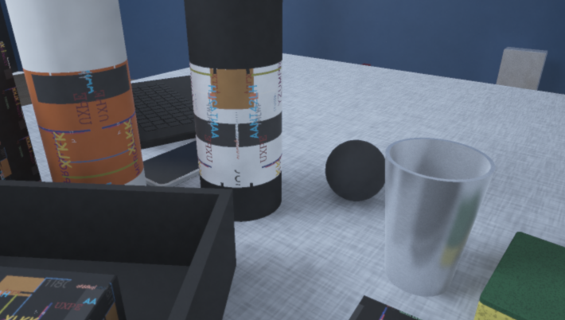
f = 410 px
Does the surface at (0, 61) lie beyond 6 inches of the camera? -> yes
Give me the depth of the cup at (430, 210). Answer in a sentence. -> I'd say 11.0 inches.
Could you estimate how far the ball at (356, 170) is from the camera? Tell me briefly. -> Roughly 16.2 inches.
How far away from the viewer does the sponge at (545, 294) sit? Answer in a sentence. -> It's roughly 11.2 inches from the lens.
